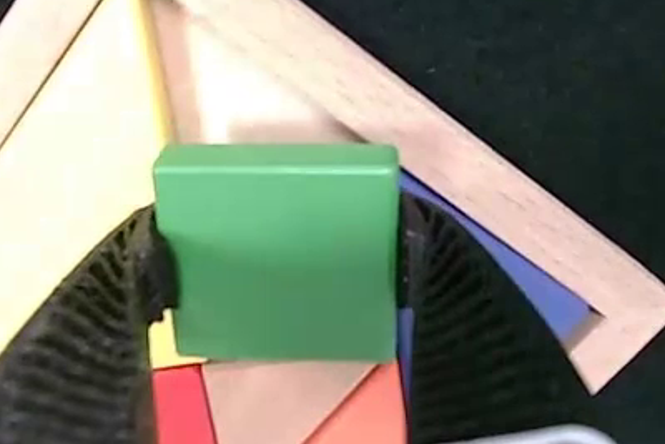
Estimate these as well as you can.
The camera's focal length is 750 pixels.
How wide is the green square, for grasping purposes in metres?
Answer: 0.036
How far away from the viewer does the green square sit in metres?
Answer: 0.121
